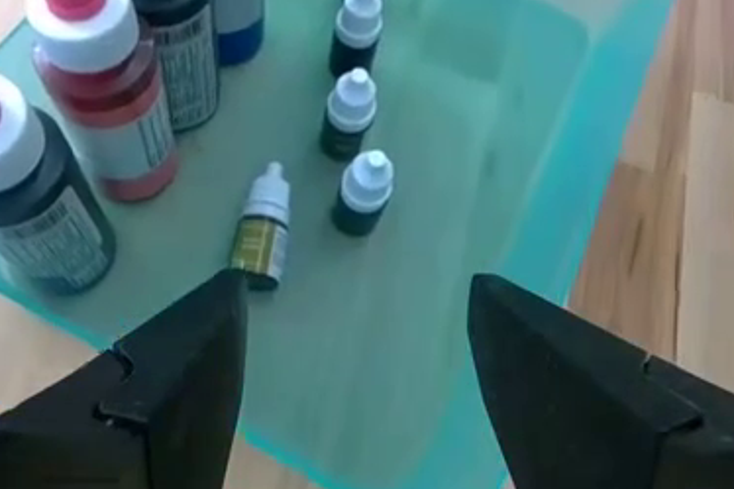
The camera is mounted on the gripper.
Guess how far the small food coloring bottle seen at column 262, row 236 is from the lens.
approx. 0.231 meters
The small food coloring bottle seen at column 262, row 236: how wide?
approx. 0.017 meters
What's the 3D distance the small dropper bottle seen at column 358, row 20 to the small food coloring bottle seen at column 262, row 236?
approx. 0.092 meters
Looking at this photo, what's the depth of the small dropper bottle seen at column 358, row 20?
approx. 0.248 meters
